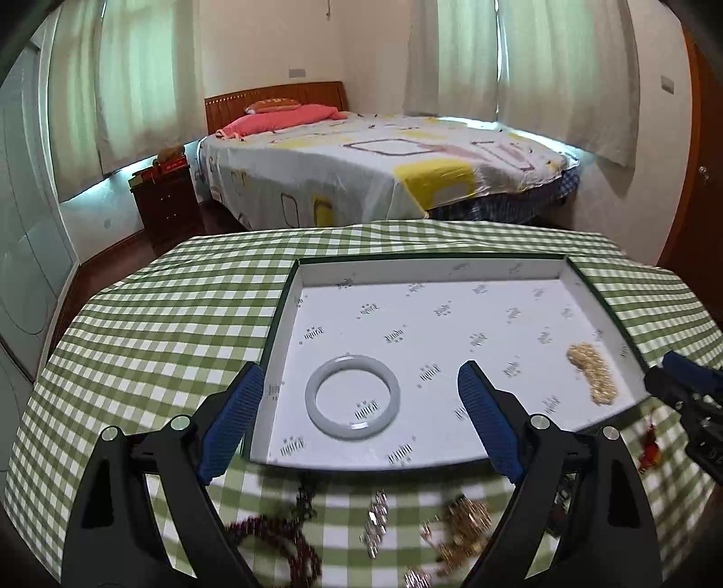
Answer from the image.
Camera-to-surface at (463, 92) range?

136.5cm

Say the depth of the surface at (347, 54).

198.7cm

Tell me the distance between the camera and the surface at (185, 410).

18.3cm

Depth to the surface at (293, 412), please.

18.7cm

